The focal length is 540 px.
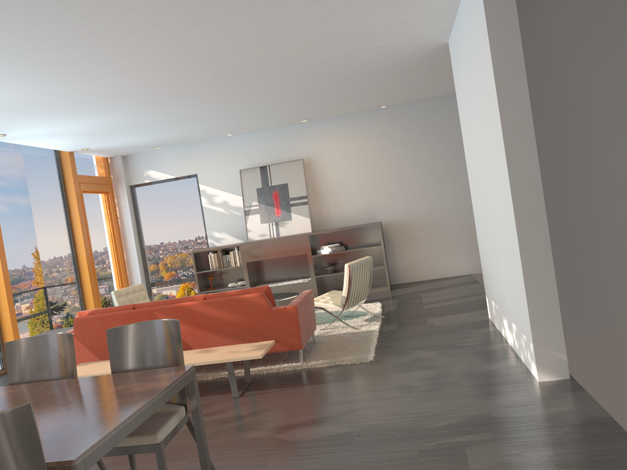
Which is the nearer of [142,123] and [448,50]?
[448,50]

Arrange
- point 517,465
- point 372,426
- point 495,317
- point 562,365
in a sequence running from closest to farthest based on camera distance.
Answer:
point 517,465
point 372,426
point 562,365
point 495,317

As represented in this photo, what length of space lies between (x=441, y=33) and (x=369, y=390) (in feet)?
12.3

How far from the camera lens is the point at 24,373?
11.3 ft

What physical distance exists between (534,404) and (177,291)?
8.09m

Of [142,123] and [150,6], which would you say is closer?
[150,6]

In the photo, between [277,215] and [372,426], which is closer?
[372,426]

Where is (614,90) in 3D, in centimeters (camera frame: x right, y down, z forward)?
(263, -122, 475)

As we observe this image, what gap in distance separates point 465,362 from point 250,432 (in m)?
1.96

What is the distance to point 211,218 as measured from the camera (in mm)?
10287

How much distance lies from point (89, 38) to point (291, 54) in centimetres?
205

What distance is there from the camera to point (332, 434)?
3.60 m

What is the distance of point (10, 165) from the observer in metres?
7.98

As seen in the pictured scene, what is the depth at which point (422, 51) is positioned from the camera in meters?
6.30

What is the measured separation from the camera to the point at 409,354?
5.19 meters

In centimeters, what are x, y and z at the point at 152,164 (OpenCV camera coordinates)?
(-308, -125, 1042)

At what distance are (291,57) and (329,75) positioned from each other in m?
1.09

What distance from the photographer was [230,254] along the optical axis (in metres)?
9.60

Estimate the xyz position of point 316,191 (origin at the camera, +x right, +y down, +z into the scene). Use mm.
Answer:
(62, -704, 9944)

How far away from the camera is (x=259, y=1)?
4.18 m

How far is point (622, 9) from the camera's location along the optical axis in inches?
185

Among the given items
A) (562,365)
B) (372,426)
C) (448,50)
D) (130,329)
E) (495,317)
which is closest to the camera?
(130,329)

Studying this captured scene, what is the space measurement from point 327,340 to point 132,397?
3.64 metres
